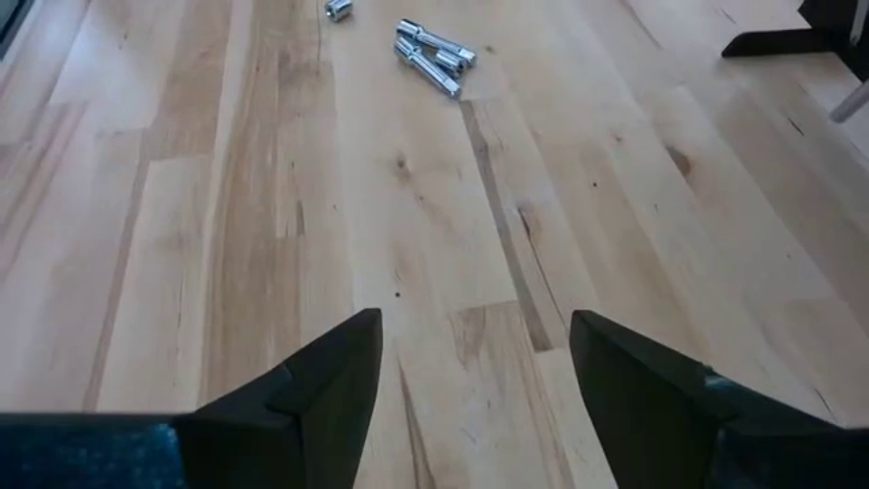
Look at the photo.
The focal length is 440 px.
Question: In the gripper's frame, what is the left/right and up/down move toward the silver socket extension bar @ <409, 52>? Answer in centimetres. Tell me briefly.
Answer: 3.3 centimeters left and 7.8 centimeters up should do it.

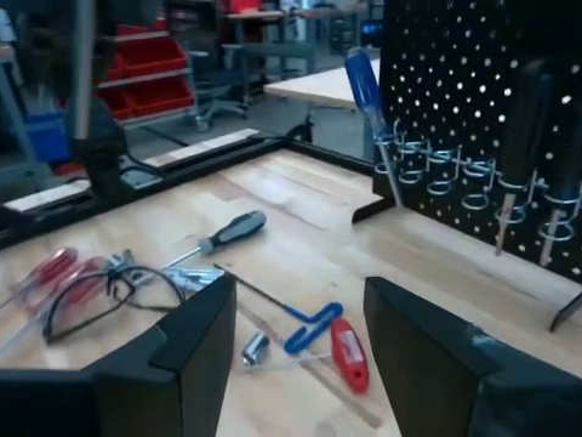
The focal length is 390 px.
Question: In the gripper's frame, what is the left/right and up/down move toward the screwdriver @ <534, 85>? Answer in centimetres. Tell me briefly.
Answer: 20.6 centimeters right and 4.8 centimeters up should do it.

